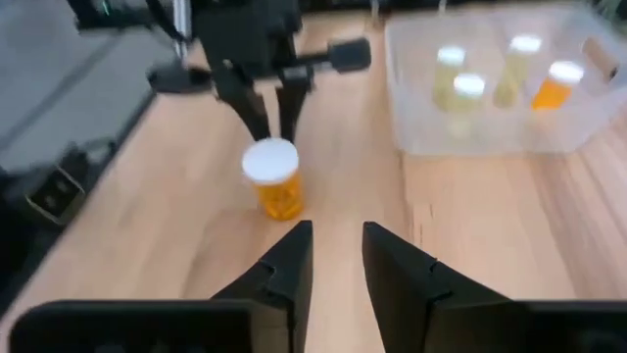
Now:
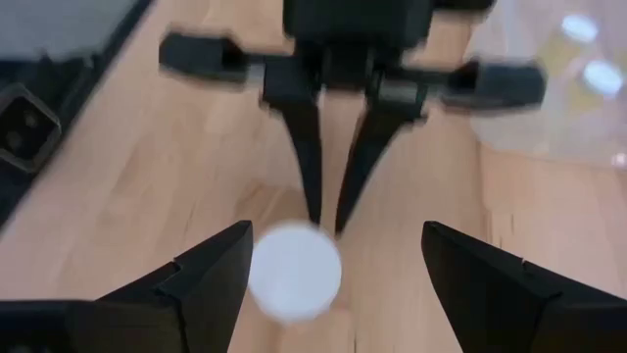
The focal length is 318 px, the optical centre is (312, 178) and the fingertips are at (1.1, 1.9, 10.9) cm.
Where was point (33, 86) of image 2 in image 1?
[65, 166]
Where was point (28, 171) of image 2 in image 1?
[58, 224]
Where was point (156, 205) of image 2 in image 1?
[146, 237]
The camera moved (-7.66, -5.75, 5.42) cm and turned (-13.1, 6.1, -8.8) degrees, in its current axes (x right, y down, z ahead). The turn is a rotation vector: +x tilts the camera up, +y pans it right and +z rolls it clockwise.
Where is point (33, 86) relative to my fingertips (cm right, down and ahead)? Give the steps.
Same point in image 1: (65, 166)
Lens distortion: small
With the camera's turn undone = (65, 166) rotated by (13.1, -6.1, 8.8) degrees = (2, 39)
Parallax in y = 39 − 86 = -47 px
Pixels from centre = 39 − 178 = -139 px
Depth = (focal length × move down − pixels from centre × move ahead) / parallax = (318 × (-5.75) − (-139) × 5.42) / (-47) = (-1828.5 − (-753.38)) / (-47) = -1075.12 / (-47) = 22.9 cm
Right of the camera ≈ -20.3 cm
Down from the camera ≈ -6.7 cm
From the fingertips = (right, down, depth) − fingertips = (-20.3, -6.7, 22.9) − (1.1, 1.9, 10.9) = (-21.4, -8.6, 12.0) cm
Is that point where the fingertips would close? no
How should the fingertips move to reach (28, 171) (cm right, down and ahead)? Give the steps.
Same point in image 1: (58, 224)
Lens distortion: small
With the camera's turn undone = (58, 224) rotated by (13.1, -6.1, 8.8) degrees = (-4, 106)
Parallax in y = 106 − 171 = -65 px
Pixels from centre = 106 − 178 = -72 px
Depth = (focal length × move down − pixels from centre × move ahead) / parallax = (318 × (-5.75) − (-72) × 5.42) / (-65) = (-1828.5 − (-390.24)) / (-65) = -1438.26 / (-65) = 22.1 cm
Right of the camera ≈ -20.0 cm
Down from the camera ≈ -0.5 cm
From the fingertips = (right, down, depth) − fingertips = (-20.0, -0.5, 22.1) − (1.1, 1.9, 10.9) = (-21.1, -2.4, 11.2) cm
Is that point where the fingertips would close? no
